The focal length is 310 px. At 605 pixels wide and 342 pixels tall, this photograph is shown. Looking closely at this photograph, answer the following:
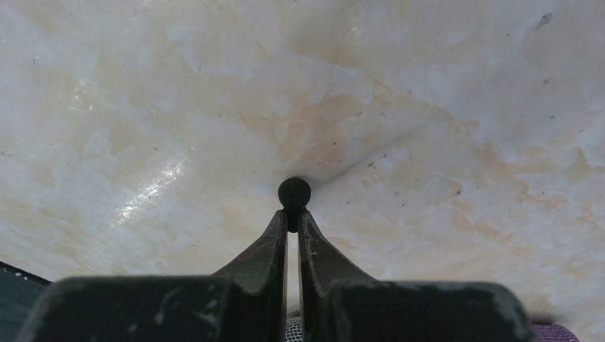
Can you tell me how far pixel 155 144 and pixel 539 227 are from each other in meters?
0.216

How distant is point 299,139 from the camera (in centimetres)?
14.0

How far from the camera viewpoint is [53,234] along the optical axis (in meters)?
0.177

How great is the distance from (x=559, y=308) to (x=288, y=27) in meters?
0.297

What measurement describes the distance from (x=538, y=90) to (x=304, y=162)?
0.338 ft

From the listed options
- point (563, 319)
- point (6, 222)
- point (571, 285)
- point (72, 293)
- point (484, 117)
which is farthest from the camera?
point (563, 319)

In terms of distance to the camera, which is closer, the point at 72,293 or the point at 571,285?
the point at 72,293

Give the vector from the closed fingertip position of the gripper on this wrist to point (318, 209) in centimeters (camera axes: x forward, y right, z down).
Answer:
(1.9, 1.3, -0.1)

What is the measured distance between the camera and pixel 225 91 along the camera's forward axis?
12.4 centimetres

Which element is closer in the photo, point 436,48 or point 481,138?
point 436,48

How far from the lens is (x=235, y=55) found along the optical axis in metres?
0.116

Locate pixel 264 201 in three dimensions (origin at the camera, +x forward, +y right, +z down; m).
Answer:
(0.164, -0.020, 0.015)

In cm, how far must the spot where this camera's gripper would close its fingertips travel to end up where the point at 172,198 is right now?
6.6

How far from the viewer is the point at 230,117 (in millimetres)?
132

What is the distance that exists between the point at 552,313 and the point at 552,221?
12.8 cm

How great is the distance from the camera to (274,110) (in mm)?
130

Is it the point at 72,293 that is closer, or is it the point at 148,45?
the point at 72,293

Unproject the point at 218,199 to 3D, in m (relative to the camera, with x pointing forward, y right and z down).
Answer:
(0.162, -0.044, 0.014)

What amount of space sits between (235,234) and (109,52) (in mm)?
109

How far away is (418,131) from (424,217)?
5.9cm

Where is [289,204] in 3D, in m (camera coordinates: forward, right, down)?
(0.149, -0.006, 0.015)

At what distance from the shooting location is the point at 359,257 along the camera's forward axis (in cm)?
19.6

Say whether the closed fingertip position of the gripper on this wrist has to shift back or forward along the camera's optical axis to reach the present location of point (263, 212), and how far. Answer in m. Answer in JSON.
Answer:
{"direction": "forward", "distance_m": 0.020}

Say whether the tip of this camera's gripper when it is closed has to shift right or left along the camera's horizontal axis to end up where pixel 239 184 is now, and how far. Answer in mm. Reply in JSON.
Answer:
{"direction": "left", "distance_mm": 28}

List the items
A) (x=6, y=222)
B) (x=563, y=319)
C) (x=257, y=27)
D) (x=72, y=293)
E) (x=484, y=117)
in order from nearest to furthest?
(x=72, y=293) → (x=257, y=27) → (x=484, y=117) → (x=6, y=222) → (x=563, y=319)

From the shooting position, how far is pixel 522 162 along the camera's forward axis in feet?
0.492

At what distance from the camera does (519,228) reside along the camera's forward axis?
7.14 inches
